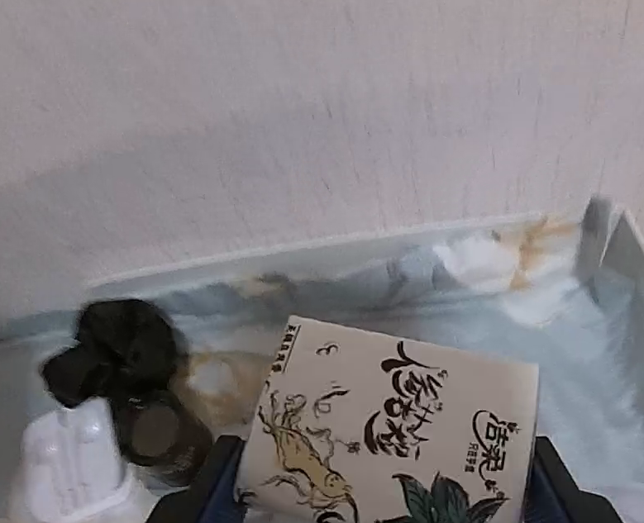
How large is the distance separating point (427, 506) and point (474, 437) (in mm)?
18

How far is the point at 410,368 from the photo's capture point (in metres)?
0.109

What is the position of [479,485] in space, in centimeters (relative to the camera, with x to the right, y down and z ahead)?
(3.2, 4.6, 9.4)

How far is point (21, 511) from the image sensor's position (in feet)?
0.883

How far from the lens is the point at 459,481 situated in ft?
0.311

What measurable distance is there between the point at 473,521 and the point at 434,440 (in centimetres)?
1.9

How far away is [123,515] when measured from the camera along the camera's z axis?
0.252 m

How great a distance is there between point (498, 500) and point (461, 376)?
0.029 m

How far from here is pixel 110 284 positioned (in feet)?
0.988

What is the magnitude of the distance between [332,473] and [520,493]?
0.131 ft

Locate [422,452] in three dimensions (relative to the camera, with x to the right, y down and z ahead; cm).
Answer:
(2.0, 3.9, 9.9)

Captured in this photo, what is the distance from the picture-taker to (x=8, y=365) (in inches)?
13.34

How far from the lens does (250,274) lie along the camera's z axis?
29.9cm

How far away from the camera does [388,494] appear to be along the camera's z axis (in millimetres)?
94

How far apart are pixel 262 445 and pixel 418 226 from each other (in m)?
0.200

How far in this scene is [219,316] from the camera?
312mm

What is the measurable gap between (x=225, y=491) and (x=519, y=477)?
0.061 metres

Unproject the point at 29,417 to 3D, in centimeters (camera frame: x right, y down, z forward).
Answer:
(-21.4, 10.6, 31.1)
